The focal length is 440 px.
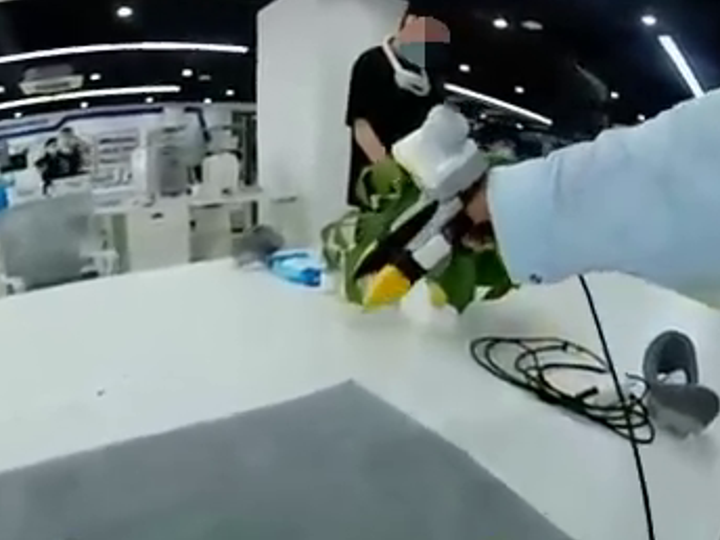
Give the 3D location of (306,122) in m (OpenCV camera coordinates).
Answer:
(-0.381, -1.162, 3.333)

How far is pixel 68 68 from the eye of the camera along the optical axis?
4.637 m

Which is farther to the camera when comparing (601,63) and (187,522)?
(601,63)

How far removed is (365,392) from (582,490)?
28.1 centimetres

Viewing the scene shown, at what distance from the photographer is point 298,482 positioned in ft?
1.163

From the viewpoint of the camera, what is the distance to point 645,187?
0.284 metres

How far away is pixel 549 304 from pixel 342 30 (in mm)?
3012

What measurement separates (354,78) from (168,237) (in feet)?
5.257

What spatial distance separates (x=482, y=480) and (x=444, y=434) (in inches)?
3.19

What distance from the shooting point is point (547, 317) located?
87.3 centimetres

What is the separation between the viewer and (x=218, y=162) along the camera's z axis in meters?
3.407

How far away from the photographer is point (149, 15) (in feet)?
12.285

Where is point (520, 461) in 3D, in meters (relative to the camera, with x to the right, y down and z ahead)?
(0.171, 0.187, 0.407)

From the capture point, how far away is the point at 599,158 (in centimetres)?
31.4

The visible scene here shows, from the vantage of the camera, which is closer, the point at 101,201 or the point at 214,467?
the point at 214,467

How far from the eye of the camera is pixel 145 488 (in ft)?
1.037
